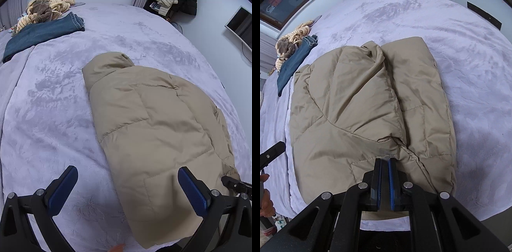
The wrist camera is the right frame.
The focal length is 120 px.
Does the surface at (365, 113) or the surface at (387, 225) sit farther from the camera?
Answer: the surface at (387, 225)
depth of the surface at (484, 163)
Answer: 128mm
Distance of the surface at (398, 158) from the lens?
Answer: 118mm
